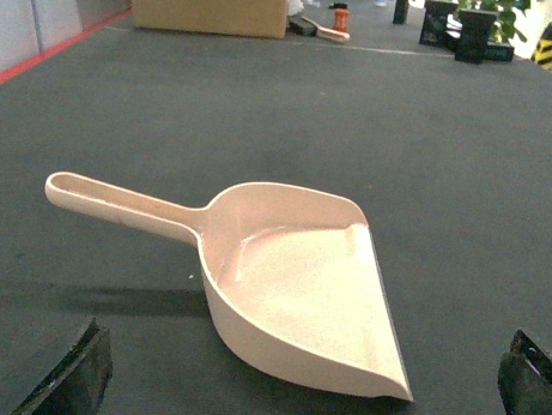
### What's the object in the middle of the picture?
It's a light beige dustpan with a handle.

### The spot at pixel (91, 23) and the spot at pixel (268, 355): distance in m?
~1.371 m

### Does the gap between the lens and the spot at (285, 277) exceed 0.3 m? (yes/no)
yes

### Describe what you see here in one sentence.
A pale dustpan lies on a dark grey surface between two black gripper fingers, with a cardboard box, a brush and some other items in the background.

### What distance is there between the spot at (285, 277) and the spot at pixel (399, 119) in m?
~0.538 m

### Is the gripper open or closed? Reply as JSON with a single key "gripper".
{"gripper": "open"}

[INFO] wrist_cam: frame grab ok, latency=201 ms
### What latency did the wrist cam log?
The logged latency was 201 ms.

